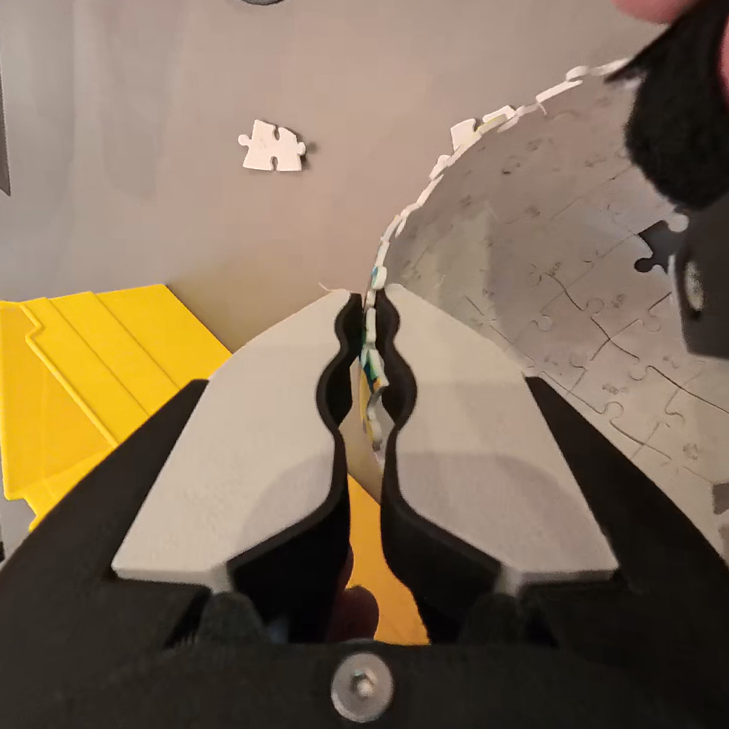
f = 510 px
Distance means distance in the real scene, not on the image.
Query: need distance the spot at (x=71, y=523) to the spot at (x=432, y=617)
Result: They're about 222 mm apart.
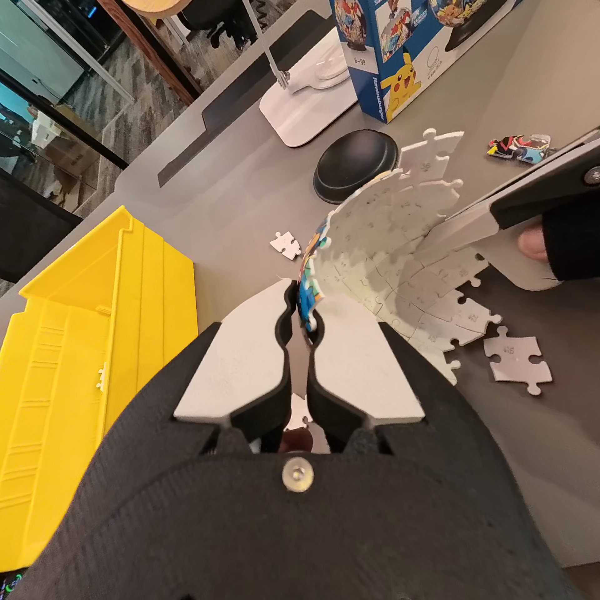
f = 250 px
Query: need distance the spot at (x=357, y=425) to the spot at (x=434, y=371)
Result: They're about 30 mm apart.
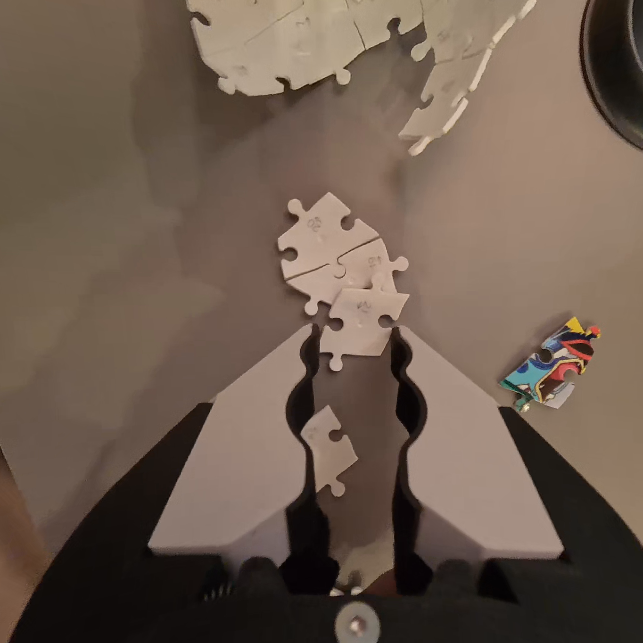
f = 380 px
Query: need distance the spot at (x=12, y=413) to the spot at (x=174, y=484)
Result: They're about 133 mm apart.
